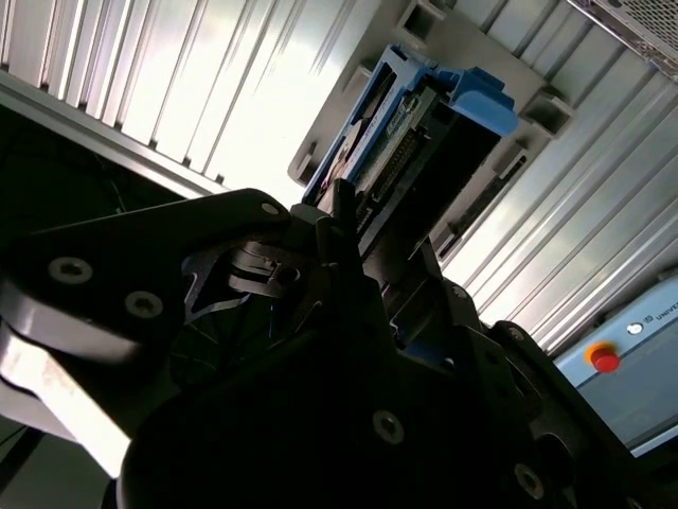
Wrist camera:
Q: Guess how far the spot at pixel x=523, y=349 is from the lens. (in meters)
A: 0.118 meters
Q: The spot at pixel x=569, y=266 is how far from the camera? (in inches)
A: 19.7 inches
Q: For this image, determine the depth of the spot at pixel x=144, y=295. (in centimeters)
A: 7.2 centimeters
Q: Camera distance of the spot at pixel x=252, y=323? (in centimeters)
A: 152.9 centimeters
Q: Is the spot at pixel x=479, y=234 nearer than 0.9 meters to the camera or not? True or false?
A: true
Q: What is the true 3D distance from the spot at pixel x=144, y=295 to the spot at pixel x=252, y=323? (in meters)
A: 1.504 meters
